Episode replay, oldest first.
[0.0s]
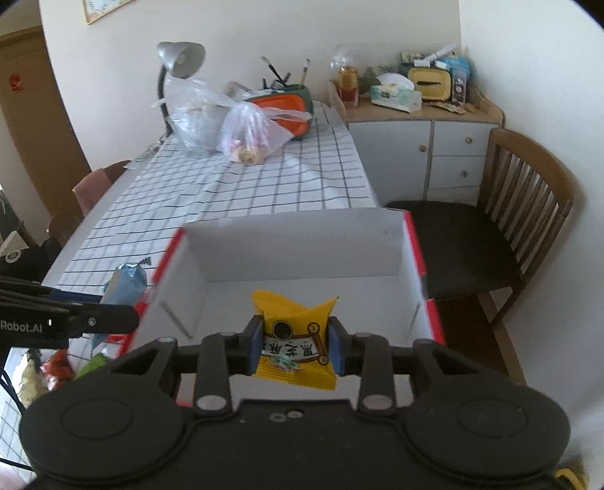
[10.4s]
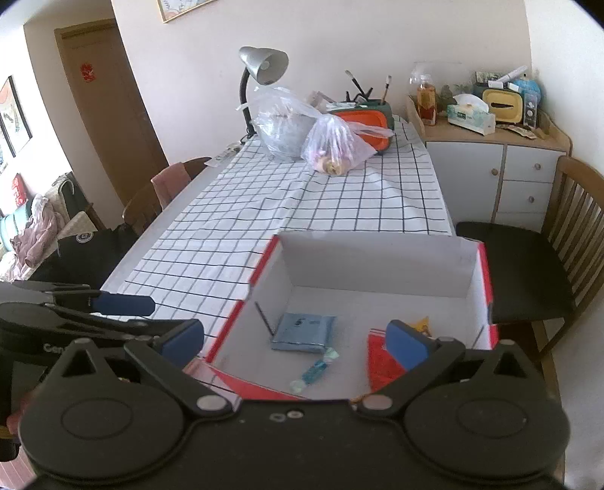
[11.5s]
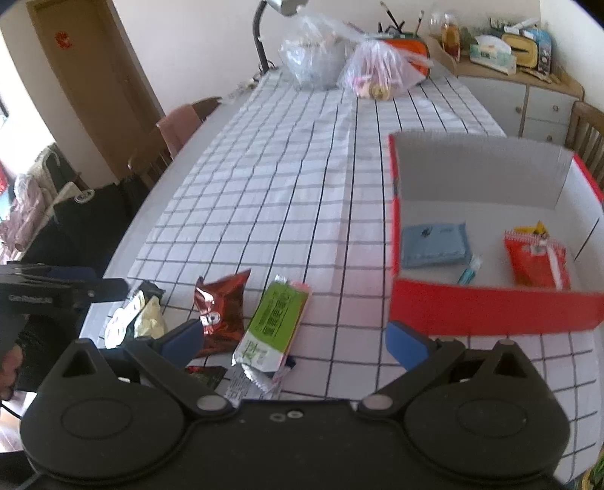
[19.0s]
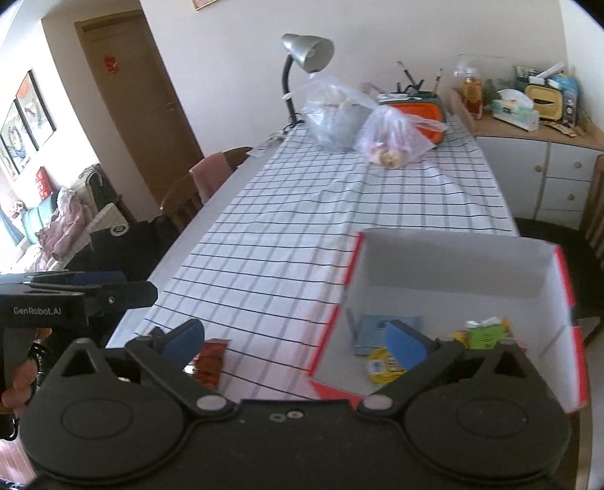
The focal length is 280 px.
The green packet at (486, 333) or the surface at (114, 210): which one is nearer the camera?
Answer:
The green packet at (486, 333).
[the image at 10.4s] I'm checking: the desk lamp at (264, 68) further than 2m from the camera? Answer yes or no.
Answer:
No.
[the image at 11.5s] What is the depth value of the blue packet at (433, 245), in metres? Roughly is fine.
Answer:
0.30m.
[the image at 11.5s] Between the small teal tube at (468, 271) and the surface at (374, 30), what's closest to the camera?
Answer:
The small teal tube at (468, 271).
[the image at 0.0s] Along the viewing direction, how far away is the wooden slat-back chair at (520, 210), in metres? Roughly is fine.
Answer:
0.71m.
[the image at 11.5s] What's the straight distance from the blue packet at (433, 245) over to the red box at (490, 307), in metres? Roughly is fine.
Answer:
0.13m.
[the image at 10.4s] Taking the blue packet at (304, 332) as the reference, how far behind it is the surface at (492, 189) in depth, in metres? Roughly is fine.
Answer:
0.43m.
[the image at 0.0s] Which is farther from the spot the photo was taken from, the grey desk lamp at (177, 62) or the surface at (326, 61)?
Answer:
The surface at (326, 61).
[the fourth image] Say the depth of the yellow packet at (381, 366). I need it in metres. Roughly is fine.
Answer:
0.31m.
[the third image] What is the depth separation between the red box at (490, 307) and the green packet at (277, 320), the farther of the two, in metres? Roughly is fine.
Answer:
0.09m.
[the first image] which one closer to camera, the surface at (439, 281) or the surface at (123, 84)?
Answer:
The surface at (439, 281).
